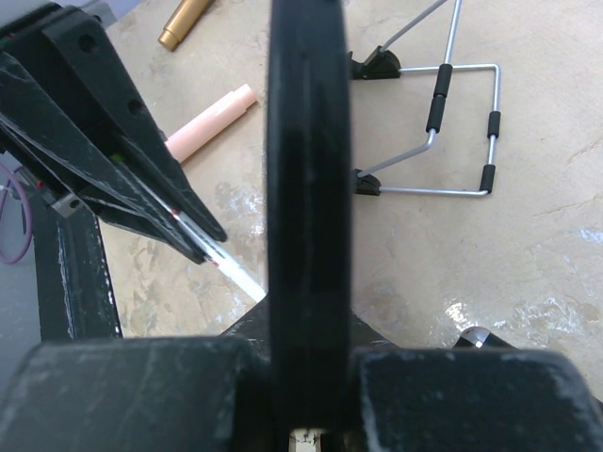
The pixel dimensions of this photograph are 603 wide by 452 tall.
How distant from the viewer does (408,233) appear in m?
0.35

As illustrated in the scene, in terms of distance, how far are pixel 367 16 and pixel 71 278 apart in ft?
1.71

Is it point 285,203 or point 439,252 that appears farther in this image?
point 439,252

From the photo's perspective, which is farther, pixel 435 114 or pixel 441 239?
pixel 441 239

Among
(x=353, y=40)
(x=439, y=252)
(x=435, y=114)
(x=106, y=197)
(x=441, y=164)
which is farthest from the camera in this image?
(x=353, y=40)

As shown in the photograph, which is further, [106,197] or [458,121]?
[458,121]

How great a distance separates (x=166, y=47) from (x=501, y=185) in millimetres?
554

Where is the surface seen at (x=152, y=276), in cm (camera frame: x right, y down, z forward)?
(-19.1, 5.4, 44.9)

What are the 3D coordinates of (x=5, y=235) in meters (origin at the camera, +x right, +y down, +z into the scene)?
(-0.479, 0.006, 0.577)

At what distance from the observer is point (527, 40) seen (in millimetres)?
380

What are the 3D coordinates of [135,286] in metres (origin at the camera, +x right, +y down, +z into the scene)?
(-0.214, 0.067, 0.453)

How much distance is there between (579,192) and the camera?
311 mm

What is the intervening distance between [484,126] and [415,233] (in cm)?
12.8

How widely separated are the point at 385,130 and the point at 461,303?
0.20m

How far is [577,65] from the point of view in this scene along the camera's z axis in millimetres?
351

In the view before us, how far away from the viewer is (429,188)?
358 millimetres

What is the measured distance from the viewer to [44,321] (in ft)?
1.56

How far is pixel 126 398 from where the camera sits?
3.7cm

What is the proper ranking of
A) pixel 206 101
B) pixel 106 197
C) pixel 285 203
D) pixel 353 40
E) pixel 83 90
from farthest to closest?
pixel 206 101 → pixel 353 40 → pixel 106 197 → pixel 83 90 → pixel 285 203

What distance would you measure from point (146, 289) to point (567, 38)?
0.53 m

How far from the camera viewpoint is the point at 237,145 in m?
0.47

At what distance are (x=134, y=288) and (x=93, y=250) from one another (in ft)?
0.33

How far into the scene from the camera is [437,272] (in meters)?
0.33
